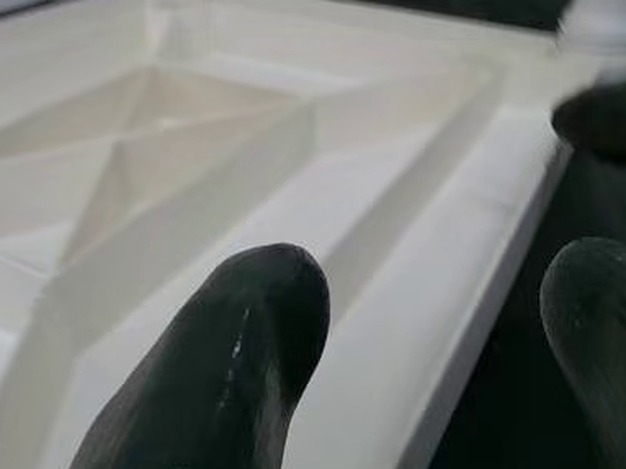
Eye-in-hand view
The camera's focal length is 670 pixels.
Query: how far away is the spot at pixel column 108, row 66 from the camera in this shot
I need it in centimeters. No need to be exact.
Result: 42 centimeters
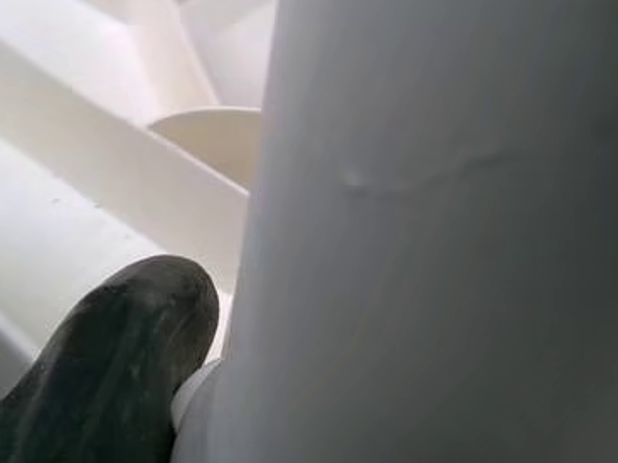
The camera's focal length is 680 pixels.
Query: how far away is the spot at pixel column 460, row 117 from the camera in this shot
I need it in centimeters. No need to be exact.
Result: 5 centimeters
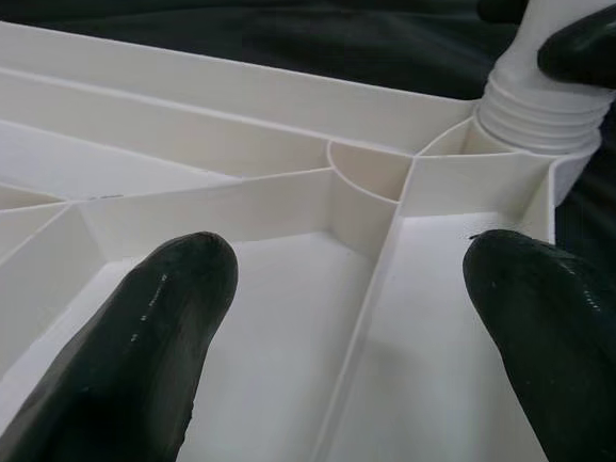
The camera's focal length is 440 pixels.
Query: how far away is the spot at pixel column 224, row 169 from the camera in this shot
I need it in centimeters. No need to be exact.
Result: 24 centimeters
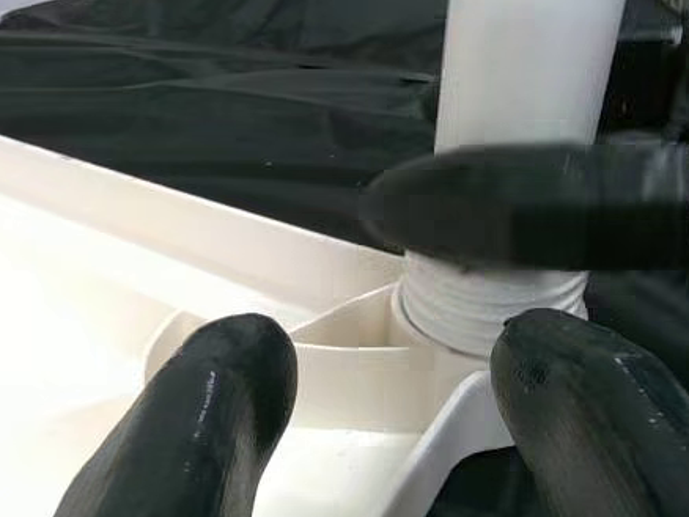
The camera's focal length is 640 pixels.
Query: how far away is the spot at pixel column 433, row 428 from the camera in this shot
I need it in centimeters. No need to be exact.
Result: 15 centimeters
